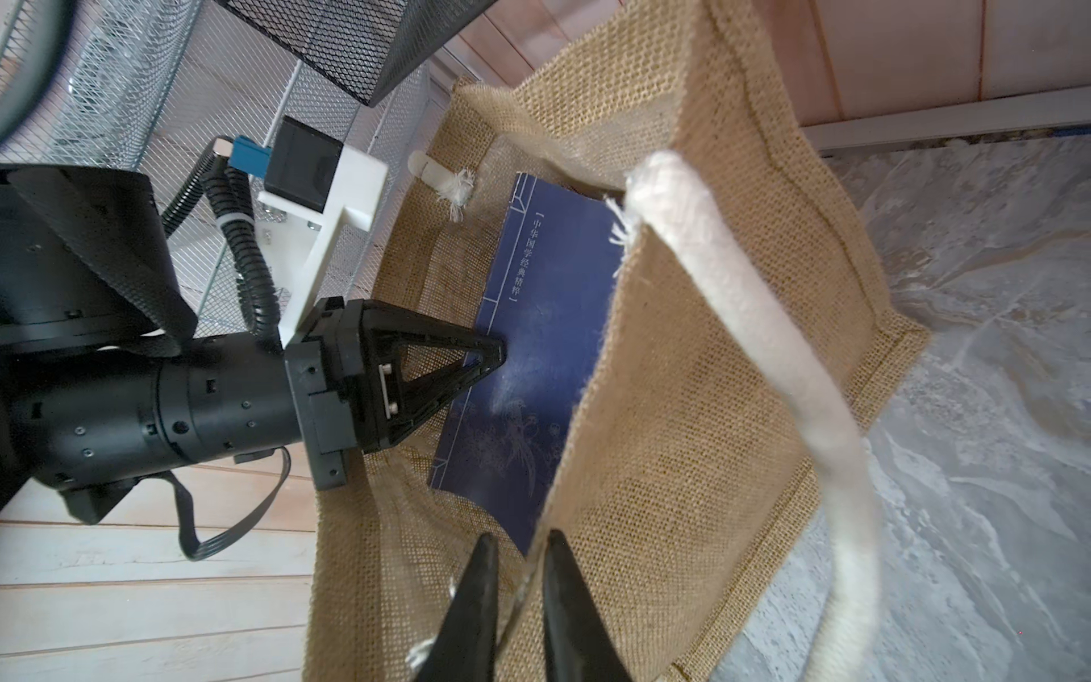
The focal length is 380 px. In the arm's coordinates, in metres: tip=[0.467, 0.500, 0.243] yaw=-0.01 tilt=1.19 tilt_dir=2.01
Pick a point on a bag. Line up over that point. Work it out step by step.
Bag: pixel (683, 500)
Going straight down, the gripper lands at: (806, 569)
Offset right in the image ≈ -0.003 m
Offset up in the image ≈ 0.022 m
Image right, in the arm's axes = (cos(yaw), sin(yaw)) = (cos(-0.01), sin(-0.01)) = (1.000, -0.010)
Image up, in the arm's axes = (-sin(yaw), cos(yaw)) = (0.010, 1.000)
Move = offset right * image right + offset up * image up = -0.003 * (1.000, -0.010) + 0.022 * (0.010, 1.000) = (-0.003, 0.022) m
New position = tip + move = (0.467, 0.500) + (-0.003, 0.022) = (0.464, 0.522) m
Length of the move = sqrt((-0.003)^2 + 0.022^2) = 0.022 m
Already lined up (within 0.02 m)? 0.022 >= 0.02, so no
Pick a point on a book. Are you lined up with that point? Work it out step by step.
Book: pixel (543, 308)
Going straight down, the gripper lands at: (806, 569)
Offset right in the image ≈ -0.037 m
Offset up in the image ≈ 0.108 m
Image right, in the arm's axes = (cos(yaw), sin(yaw)) = (cos(-0.01), sin(-0.01)) = (1.000, -0.010)
Image up, in the arm's axes = (-sin(yaw), cos(yaw)) = (0.010, 1.000)
Move = offset right * image right + offset up * image up = -0.037 * (1.000, -0.010) + 0.108 * (0.010, 1.000) = (-0.036, 0.108) m
New position = tip + move = (0.467, 0.500) + (-0.036, 0.108) = (0.431, 0.608) m
Length of the move = sqrt((-0.036)^2 + 0.108^2) = 0.114 m
Lined up (within 0.02 m)? 0.114 >= 0.02, so no
